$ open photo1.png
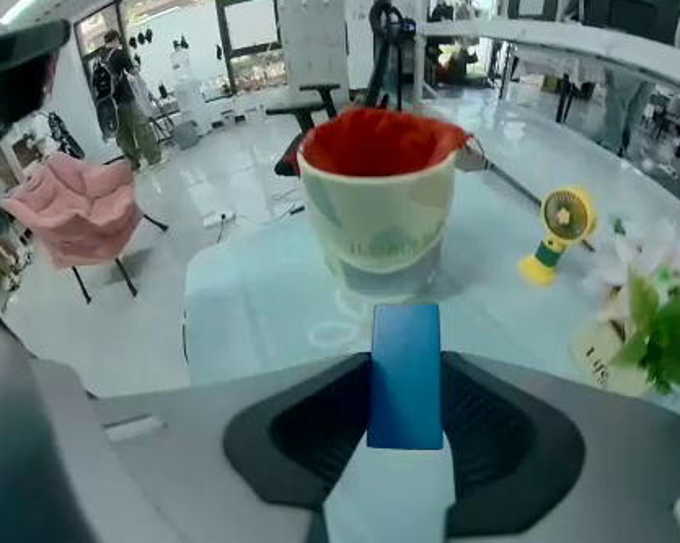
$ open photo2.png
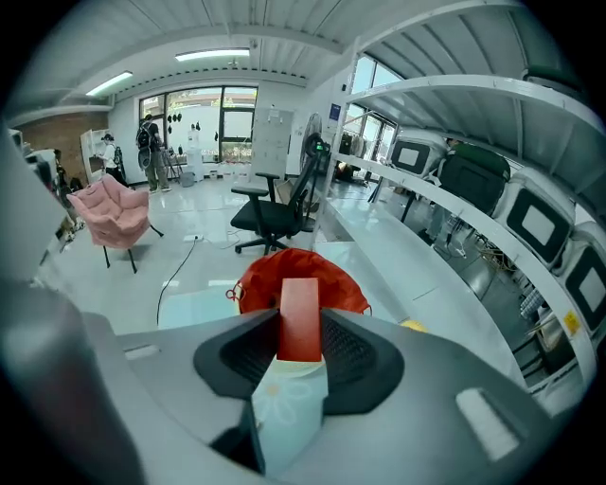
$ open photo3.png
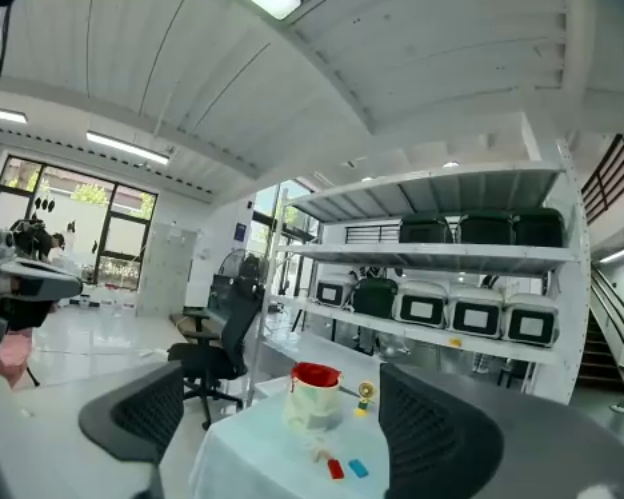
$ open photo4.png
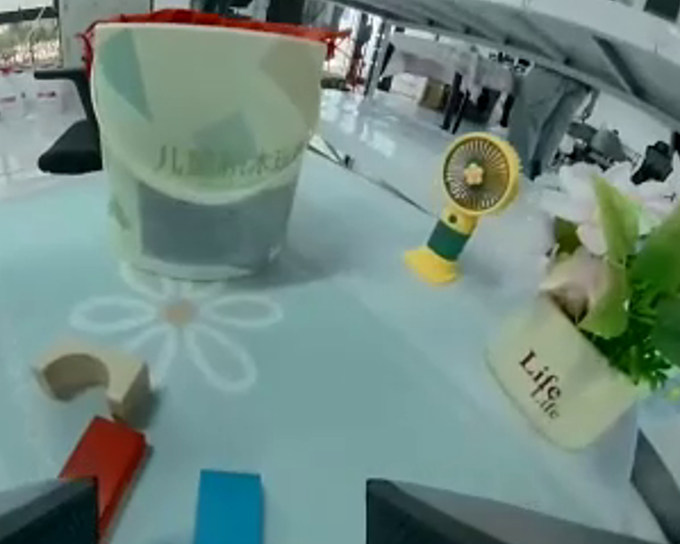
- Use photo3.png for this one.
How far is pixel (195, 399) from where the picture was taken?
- 47.4 inches
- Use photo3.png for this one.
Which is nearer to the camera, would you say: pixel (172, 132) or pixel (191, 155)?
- pixel (172, 132)
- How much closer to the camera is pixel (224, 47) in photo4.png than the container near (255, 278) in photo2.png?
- 1.6 inches
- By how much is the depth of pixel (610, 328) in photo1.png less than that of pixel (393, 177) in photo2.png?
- 14.2 inches
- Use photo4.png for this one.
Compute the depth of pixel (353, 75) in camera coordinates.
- 178.7 inches
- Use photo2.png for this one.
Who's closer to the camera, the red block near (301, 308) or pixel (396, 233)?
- the red block near (301, 308)
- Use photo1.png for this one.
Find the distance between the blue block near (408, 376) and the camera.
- 4.0 inches
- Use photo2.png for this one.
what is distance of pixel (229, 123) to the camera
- 110.7 inches
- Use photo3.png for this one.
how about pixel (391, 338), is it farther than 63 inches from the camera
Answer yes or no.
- yes
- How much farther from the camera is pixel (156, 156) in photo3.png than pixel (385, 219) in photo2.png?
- 39.5 inches
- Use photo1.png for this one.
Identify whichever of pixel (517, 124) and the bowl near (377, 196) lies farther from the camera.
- pixel (517, 124)
